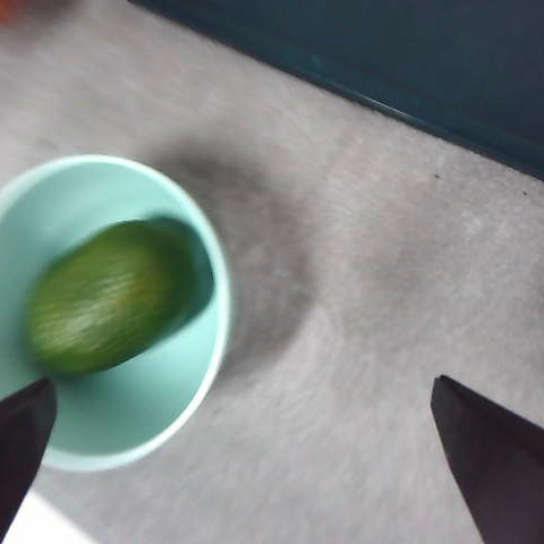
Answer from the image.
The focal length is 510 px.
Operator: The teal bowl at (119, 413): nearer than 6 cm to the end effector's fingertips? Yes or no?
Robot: no
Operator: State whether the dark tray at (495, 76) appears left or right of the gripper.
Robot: right
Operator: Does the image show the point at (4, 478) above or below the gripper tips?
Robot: below
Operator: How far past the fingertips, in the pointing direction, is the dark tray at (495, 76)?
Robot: 12.0 cm
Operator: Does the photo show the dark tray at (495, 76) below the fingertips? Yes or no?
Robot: no
